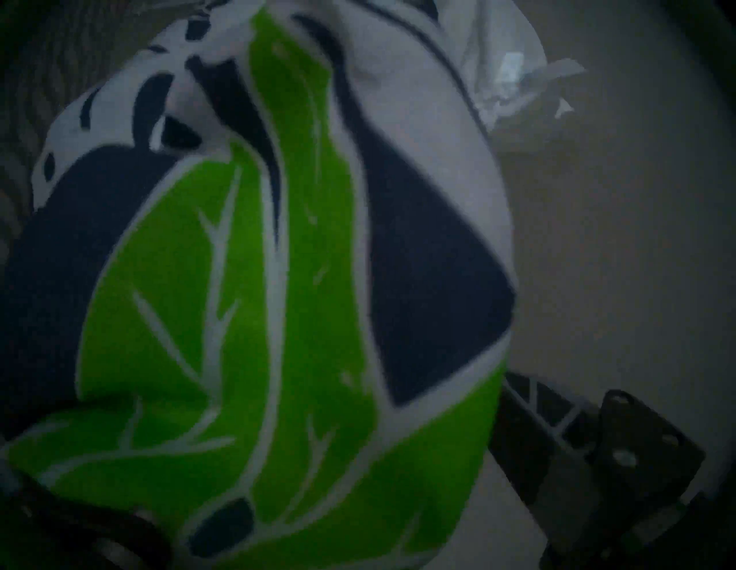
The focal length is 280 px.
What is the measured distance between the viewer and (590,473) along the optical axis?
0.047m

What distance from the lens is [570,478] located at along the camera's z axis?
0.052 meters

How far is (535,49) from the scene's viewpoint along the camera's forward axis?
6.44 inches

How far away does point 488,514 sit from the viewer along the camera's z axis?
0.721 feet

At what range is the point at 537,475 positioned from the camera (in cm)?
6.3

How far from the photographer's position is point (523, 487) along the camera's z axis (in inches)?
2.67

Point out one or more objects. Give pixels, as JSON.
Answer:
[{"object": "floral shorts", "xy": [278, 318]}]
